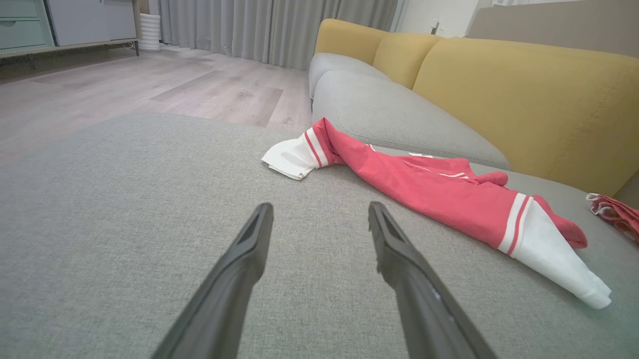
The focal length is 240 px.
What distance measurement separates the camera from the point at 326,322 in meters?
0.171

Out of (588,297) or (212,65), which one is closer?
(588,297)

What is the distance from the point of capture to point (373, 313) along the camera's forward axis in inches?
7.16

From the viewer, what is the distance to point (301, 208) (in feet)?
0.839

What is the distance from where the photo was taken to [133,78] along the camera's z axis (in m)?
1.735

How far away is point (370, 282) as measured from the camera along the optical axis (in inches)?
7.90

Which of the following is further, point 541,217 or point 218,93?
point 218,93

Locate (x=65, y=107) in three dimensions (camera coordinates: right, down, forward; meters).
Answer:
(-1.270, -0.414, 1.153)

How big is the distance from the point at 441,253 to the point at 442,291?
0.655 ft

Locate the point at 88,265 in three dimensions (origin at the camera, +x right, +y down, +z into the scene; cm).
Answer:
(-16.7, 5.4, 16.9)

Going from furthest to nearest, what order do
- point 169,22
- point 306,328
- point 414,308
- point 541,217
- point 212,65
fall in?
point 169,22 → point 212,65 → point 541,217 → point 306,328 → point 414,308

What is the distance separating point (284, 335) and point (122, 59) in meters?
2.961

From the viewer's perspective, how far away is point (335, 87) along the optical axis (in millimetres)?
1070

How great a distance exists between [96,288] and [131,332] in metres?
0.043

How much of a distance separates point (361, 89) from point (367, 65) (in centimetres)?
129.3

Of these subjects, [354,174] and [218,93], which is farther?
[218,93]

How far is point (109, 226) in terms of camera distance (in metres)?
0.197

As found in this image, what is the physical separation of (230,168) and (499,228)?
30.5 centimetres

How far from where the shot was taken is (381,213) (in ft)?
0.322

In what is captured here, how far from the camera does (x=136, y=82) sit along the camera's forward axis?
1.662 m

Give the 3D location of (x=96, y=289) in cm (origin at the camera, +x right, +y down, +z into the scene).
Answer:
(-15.1, 6.7, 15.8)

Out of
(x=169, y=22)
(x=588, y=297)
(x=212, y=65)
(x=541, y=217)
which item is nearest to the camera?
(x=588, y=297)

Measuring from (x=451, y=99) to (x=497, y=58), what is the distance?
0.257 metres
